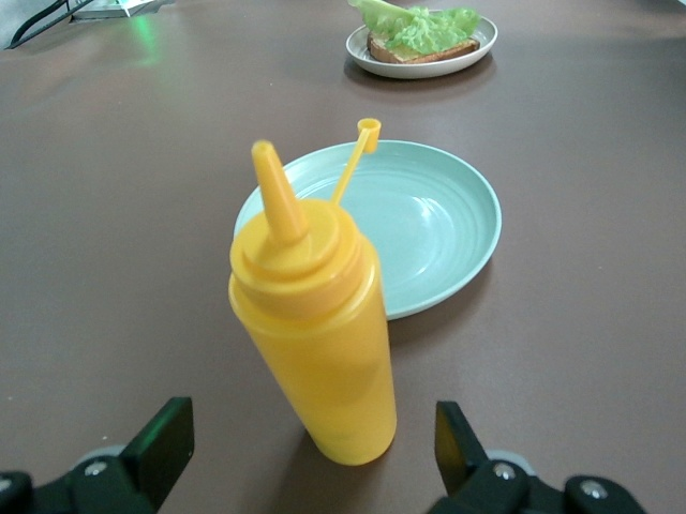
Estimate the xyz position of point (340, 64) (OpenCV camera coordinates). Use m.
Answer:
(-0.008, -0.272, 0.578)

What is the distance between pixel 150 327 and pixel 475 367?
0.222 metres

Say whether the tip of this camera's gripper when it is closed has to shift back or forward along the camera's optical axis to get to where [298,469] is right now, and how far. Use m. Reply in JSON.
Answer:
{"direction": "forward", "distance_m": 0.053}

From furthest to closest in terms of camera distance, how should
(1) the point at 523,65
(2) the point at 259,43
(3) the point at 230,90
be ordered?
(2) the point at 259,43, (3) the point at 230,90, (1) the point at 523,65

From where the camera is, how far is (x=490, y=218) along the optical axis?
30.1cm

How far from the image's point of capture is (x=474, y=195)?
0.326m

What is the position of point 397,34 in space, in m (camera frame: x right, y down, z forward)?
(0.064, -0.281, 0.517)

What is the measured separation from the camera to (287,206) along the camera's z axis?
108 millimetres

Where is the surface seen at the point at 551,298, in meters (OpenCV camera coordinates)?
(0.136, 0.026, 0.272)

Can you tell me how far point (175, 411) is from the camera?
0.446 ft

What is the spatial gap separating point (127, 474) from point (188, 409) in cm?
3.8

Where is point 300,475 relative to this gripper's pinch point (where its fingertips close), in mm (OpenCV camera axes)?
(-13, 54, 51)

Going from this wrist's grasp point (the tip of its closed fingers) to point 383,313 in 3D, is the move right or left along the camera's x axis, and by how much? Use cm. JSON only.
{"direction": "right", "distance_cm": 2.3}

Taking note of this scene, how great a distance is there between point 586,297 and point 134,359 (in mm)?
303

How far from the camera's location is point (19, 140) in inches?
20.89

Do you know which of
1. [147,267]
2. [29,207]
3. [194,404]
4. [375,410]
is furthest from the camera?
[29,207]

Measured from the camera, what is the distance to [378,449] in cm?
20.4

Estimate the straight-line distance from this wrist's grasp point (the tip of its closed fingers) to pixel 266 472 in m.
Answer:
0.082

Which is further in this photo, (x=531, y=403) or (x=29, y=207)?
(x=29, y=207)

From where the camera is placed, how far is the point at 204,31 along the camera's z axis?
0.761m

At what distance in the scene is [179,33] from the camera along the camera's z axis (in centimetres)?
76.9

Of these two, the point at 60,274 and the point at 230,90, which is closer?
the point at 60,274

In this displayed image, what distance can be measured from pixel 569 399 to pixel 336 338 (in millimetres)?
173

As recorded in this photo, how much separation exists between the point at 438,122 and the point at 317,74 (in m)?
0.214

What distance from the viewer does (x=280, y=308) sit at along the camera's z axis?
0.364 feet

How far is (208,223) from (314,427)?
0.244m

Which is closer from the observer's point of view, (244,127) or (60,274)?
(60,274)
